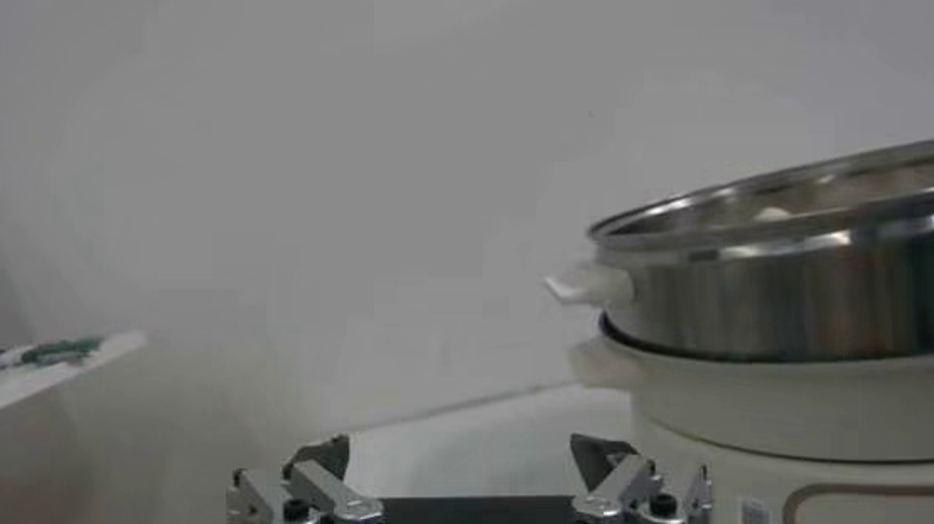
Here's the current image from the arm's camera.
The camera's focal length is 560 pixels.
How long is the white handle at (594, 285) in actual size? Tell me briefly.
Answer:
around 5.8cm
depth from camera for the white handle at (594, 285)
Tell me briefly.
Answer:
The camera is 35.0cm from the white handle at (594, 285).
